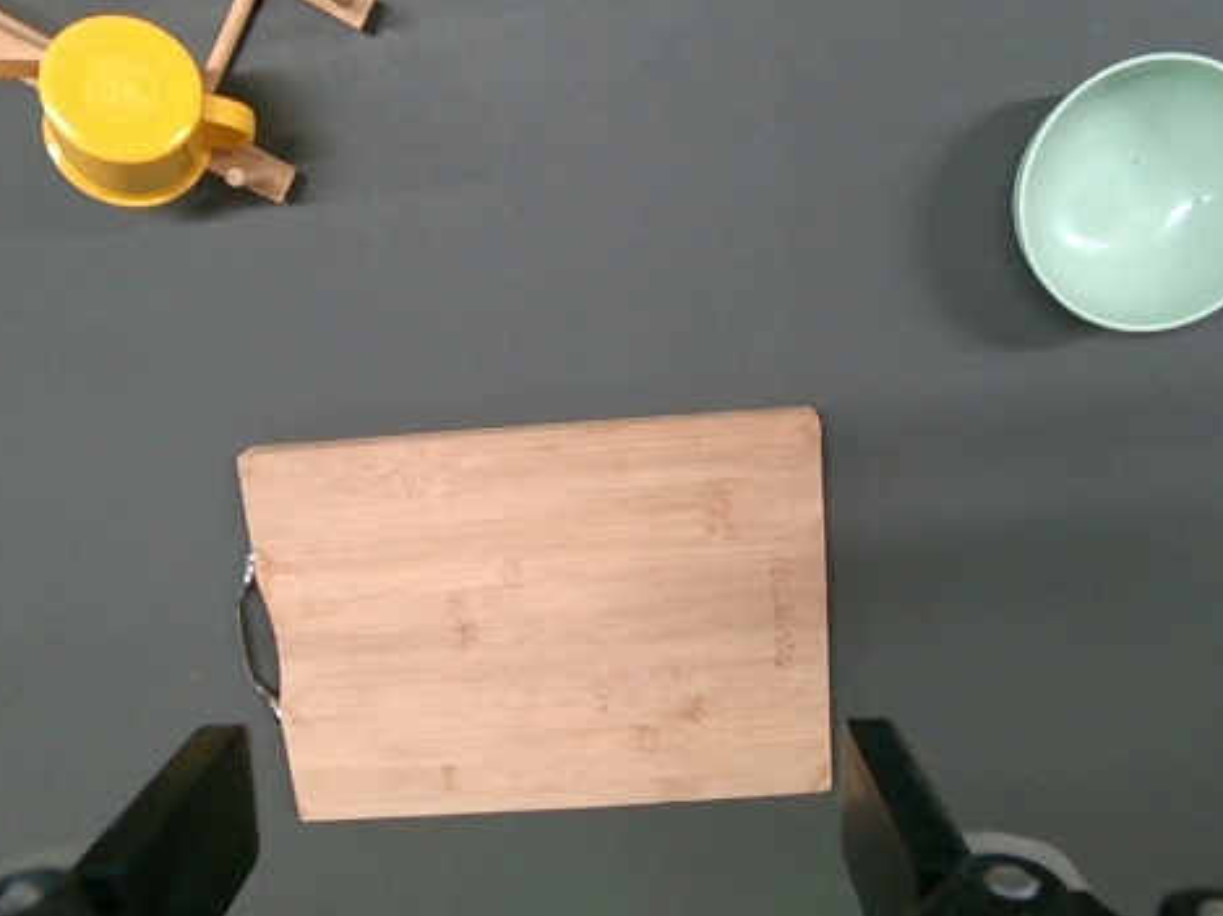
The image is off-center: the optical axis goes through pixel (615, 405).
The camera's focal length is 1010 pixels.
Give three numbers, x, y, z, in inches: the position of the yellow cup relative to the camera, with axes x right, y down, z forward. (-8.4, -4.9, 17.6)
